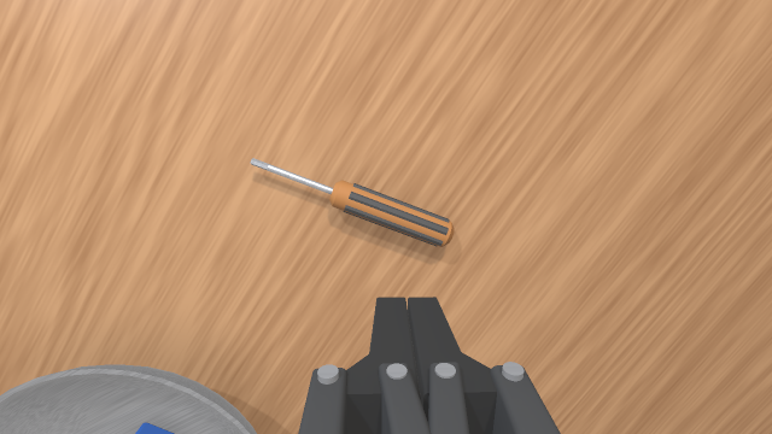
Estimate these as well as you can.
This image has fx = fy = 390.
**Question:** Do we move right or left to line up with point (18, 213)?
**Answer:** Left

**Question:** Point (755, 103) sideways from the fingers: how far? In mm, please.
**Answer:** Right by 222 millimeters

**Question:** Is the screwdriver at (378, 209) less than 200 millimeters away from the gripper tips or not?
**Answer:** Yes

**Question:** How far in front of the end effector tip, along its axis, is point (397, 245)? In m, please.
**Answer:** About 0.120 meters

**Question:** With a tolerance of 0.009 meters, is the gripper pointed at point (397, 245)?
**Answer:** No

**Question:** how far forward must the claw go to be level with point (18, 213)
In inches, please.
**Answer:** About 4.7 inches

